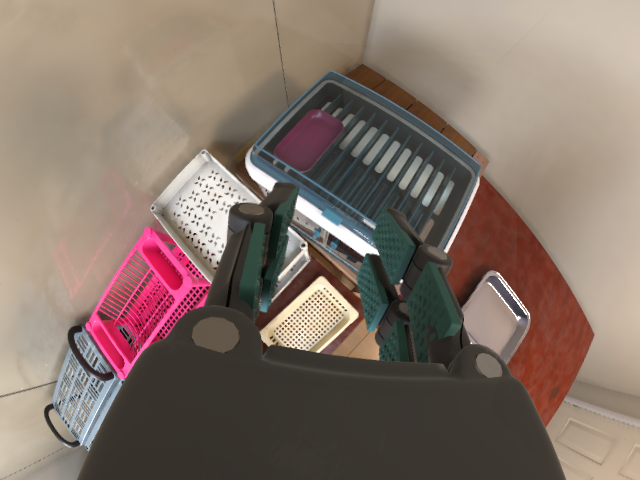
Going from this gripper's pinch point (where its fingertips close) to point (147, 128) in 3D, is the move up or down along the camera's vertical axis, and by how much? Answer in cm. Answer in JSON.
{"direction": "up", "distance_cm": 23.0}

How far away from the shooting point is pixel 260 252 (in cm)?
6.5

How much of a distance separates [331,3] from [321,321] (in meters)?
0.933

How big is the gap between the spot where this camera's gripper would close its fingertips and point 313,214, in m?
0.276

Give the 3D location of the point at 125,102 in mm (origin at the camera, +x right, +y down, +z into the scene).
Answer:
(-343, -242, 300)

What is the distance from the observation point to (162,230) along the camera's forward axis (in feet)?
2.175

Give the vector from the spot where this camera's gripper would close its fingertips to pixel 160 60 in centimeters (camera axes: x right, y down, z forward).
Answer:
(-28.5, -32.0, 16.7)

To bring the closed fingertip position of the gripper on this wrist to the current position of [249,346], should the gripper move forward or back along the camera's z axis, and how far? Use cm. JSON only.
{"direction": "back", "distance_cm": 9.2}

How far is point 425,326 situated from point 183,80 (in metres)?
0.546

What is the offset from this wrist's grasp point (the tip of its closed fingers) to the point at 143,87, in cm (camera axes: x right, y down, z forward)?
(-32.0, -27.8, 18.1)

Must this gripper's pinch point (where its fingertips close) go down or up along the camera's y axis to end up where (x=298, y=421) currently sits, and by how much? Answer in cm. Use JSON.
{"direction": "down", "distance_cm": 1.7}

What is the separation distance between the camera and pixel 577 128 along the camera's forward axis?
38.9 centimetres

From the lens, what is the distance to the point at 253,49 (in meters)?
0.443

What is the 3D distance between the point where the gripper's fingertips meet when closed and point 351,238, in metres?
0.266

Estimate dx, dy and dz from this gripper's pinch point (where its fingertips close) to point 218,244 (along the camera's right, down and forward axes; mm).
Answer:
(-231, 4, 396)

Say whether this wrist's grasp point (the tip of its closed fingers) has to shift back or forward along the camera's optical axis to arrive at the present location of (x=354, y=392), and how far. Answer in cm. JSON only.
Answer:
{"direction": "back", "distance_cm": 9.7}

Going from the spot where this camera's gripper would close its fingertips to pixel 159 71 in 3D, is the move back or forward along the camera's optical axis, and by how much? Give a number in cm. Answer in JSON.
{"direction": "forward", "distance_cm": 18.4}

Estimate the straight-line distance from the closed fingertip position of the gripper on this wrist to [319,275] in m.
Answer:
0.651

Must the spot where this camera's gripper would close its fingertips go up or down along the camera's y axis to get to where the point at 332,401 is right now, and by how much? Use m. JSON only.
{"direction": "down", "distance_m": 0.017}

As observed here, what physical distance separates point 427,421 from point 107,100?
512 millimetres
